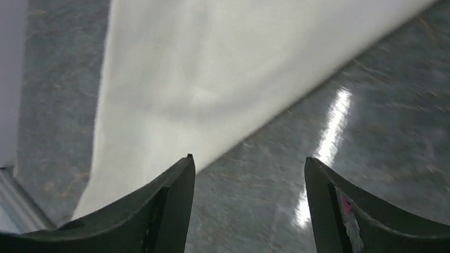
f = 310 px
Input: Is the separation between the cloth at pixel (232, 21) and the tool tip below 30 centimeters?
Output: yes
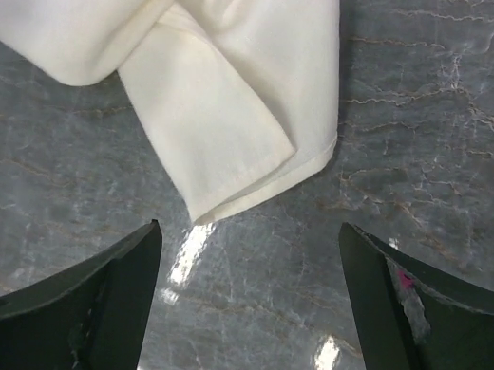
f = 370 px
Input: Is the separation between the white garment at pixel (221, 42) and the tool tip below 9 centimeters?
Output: no
